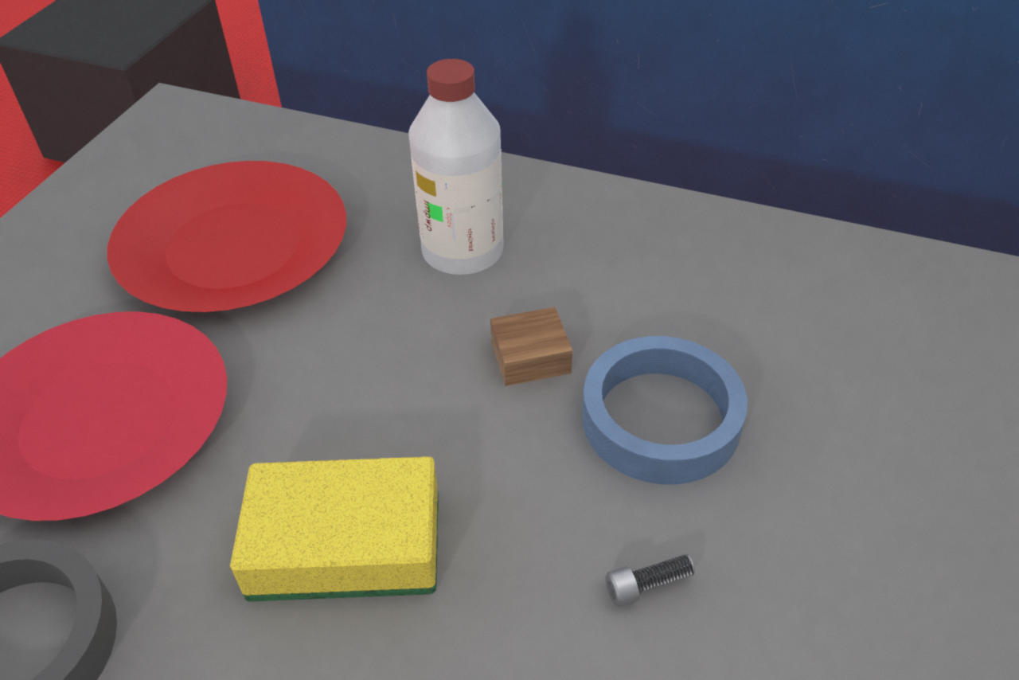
Pixel 386,578 or the bottle at 457,173: which one is farther away from the camera? bottle at 457,173
Along the viewing direction, how far away is the plate at 226,236 (centimetres)? Just the number. 69.9
At what distance from the camera does the block at 531,345 appear (centimetres)? Just the number. 59.0
Pixel 915,522 is how far from the camera (centimetres)? Just the number. 52.1
